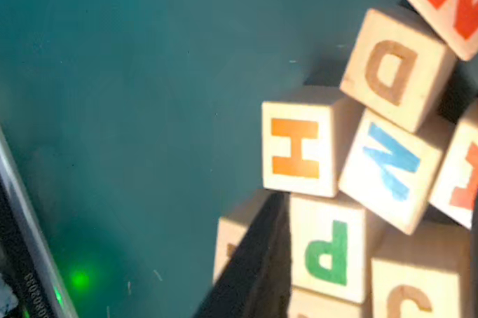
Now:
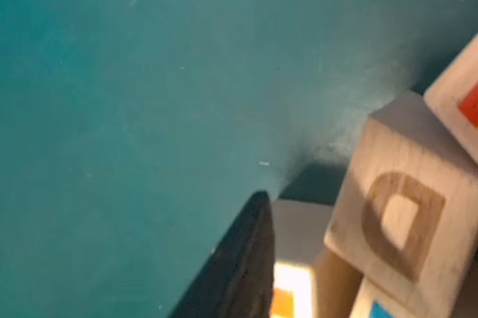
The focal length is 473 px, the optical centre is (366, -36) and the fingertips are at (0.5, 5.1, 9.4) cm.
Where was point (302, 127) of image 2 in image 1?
[319, 35]
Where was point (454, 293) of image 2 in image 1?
[421, 110]
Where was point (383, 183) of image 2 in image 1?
[379, 48]
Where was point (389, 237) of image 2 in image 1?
[382, 80]
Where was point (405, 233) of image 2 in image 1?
[392, 77]
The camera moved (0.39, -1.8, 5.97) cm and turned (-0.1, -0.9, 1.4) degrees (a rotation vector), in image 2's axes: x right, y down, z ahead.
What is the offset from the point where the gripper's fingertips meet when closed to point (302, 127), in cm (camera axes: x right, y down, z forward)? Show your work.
Match in image 1: (319, 35)
Lens distortion: small
Corrected for the turn = (319, 35) rotated by (0.1, 0.9, -1.4) degrees = (328, 35)
Shift in y = 35 - 127 = -92 px
Pixels from centre = 35 - (-36) = 71 px
Depth = (focal length · move down - pixels from centre · move ahead) / shift = (473 · (-1.8) - 71 · 5.97) / (-92) = (-851.4 - 423.87) / (-92) = -1275.27 / (-92) = 13.9 cm
Right of the camera ≈ -1.9 cm
Down from the camera ≈ 4.5 cm
From the fingertips = (right, down, depth) - fingertips = (-1.9, 4.5, 13.9) - (0.5, 5.1, 9.4) = (-2.4, -0.6, 4.5) cm
Between the fingers? no
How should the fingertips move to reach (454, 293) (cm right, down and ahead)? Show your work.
Match in image 1: (421, 110)
Lens distortion: small
Corrected for the turn = (421, 110) rotated by (0.1, 0.9, -1.4) degrees = (432, 108)
Shift in y = 108 - 293 = -185 px
Pixels from centre = 108 - (-36) = 144 px
Depth = (focal length · move down - pixels from centre · move ahead) / shift = (473 · (-1.8) - 144 · 5.97) / (-185) = (-851.4 - 859.68) / (-185) = -1711.08 / (-185) = 9.2 cm
Right of the camera ≈ 1.7 cm
Down from the camera ≈ 6.0 cm
From the fingertips = (right, down, depth) - fingertips = (1.7, 6.0, 9.2) - (0.5, 5.1, 9.4) = (1.2, 0.9, -0.2) cm
Between the fingers? yes
